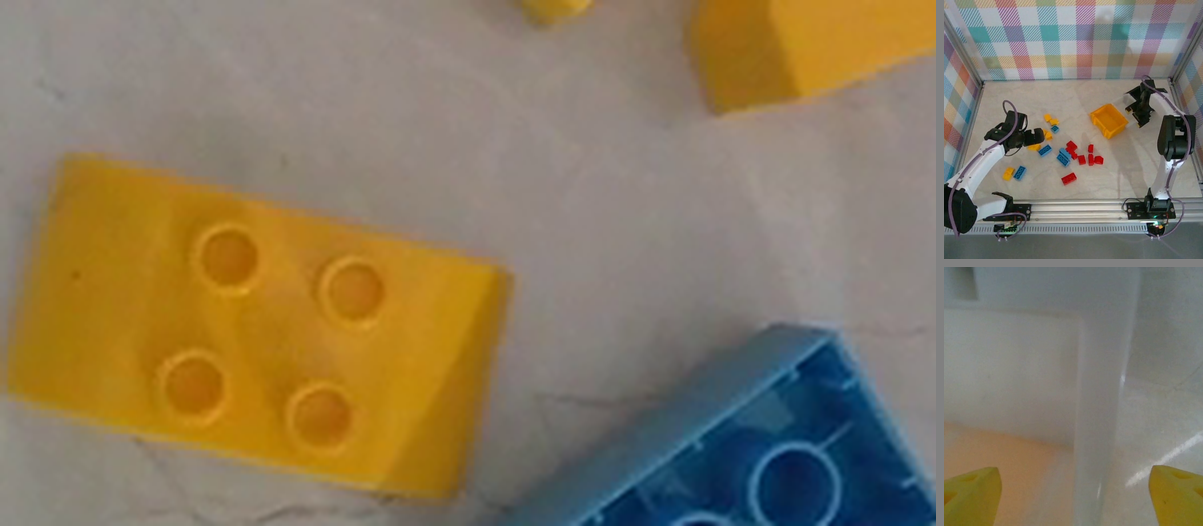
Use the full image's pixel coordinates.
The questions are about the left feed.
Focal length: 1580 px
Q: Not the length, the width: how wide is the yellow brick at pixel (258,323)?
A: 1.2 in.
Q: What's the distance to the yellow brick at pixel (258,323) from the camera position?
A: 7.7 in.
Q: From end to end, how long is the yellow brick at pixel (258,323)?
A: 2.4 in.
